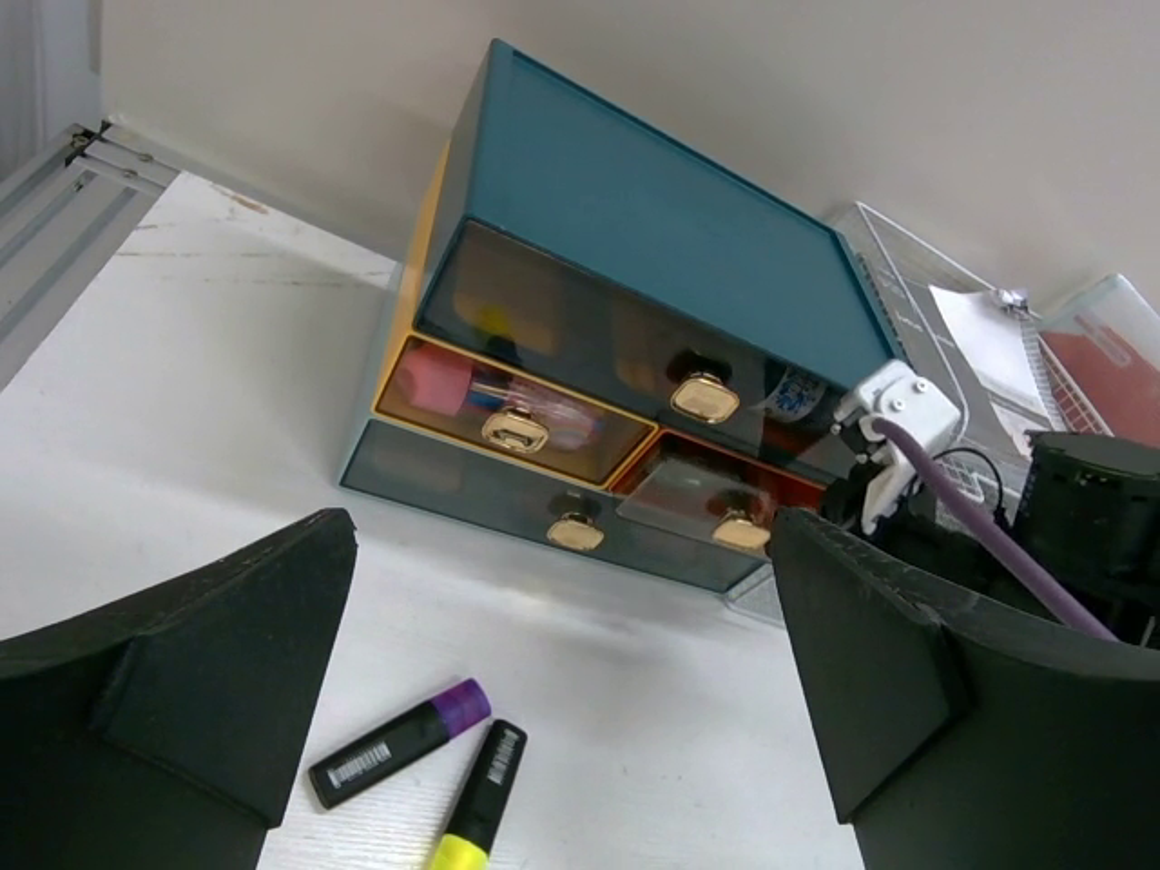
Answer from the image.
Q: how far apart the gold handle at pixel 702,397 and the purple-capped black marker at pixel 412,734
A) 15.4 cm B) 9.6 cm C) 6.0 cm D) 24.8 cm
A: D)
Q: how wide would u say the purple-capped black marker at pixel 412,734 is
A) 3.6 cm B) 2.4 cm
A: B)
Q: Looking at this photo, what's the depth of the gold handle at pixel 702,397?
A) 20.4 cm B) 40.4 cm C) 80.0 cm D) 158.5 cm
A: B)
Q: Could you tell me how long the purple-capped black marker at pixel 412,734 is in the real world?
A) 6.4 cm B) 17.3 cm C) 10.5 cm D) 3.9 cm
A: C)
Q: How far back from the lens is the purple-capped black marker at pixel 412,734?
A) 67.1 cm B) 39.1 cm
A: B)
